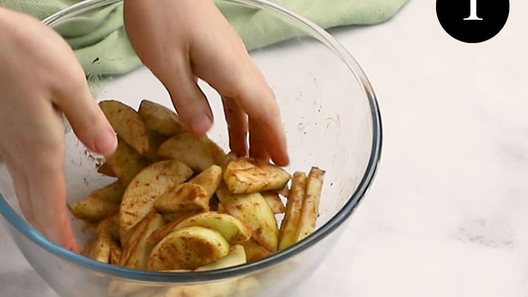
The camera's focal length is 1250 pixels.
> Is it the case that the clear glass bowl at pixel (x=309, y=131) lies farther from the camera than the apple slice at pixel (x=211, y=223)?
yes
> Guess how far the surface at (x=524, y=82) is from the lens. Give it in centimetres. Number only.
98.9
> The surface at (x=499, y=103) is how far from the camera? Give it in centimetres. Number only.
96.9
